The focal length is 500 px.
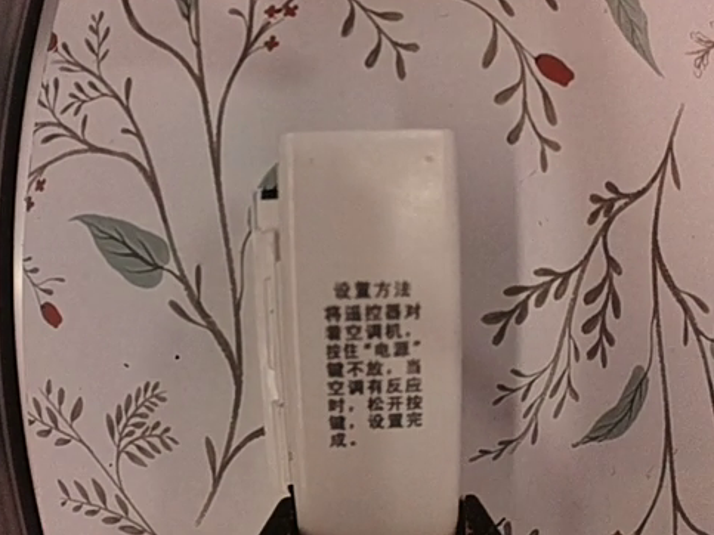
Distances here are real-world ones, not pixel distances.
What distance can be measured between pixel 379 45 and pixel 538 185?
0.180ft

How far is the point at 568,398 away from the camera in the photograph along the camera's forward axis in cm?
11.7

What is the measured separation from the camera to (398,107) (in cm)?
12.2

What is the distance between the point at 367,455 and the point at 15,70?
0.167 metres

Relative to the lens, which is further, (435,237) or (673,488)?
(673,488)

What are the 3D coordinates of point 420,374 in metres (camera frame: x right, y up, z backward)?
(0.010, -0.017, -0.077)

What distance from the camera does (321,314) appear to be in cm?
7.6

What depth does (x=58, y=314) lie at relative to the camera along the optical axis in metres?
0.127

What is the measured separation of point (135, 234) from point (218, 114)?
0.127 feet

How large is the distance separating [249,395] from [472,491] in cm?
6.2

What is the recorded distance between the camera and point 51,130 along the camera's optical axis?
12.9 cm

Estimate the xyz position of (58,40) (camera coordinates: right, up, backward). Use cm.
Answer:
(-9.6, 7.2, -13.0)

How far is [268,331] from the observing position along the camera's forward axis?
12.2 cm

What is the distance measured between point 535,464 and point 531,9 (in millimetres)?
122

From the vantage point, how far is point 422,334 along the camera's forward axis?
3.03 inches

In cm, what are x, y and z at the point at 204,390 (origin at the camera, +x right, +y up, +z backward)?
(-3.9, -3.2, -12.3)

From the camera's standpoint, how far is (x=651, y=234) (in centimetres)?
11.7

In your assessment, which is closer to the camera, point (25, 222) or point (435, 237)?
point (435, 237)

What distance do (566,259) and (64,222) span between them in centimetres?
13.7

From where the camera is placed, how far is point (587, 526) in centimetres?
11.5
